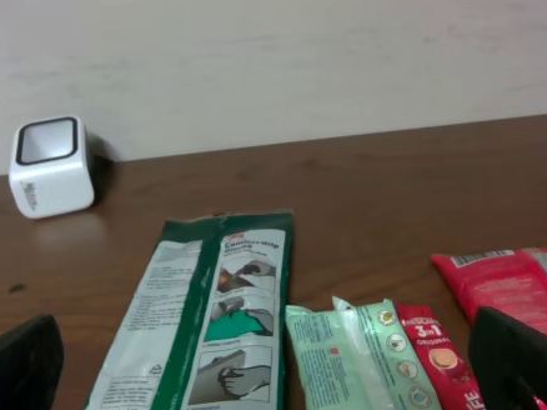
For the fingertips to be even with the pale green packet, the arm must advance 4 in.
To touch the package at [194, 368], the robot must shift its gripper 2 in left, 6 in down and 5 in forward.
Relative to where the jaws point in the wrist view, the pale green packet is 5 in down.
